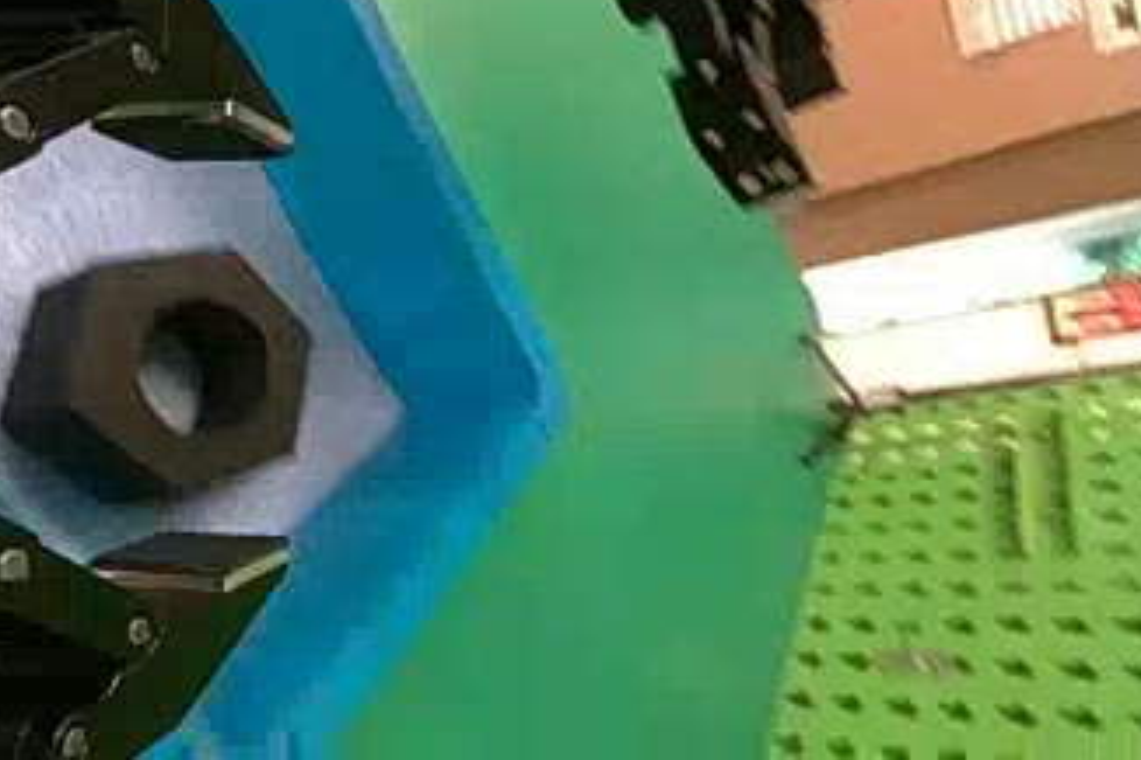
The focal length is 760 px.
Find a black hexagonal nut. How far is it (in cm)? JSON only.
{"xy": [82, 418], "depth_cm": 24.2}
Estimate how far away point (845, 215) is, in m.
2.434
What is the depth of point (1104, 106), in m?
2.037
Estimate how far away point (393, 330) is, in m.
0.373
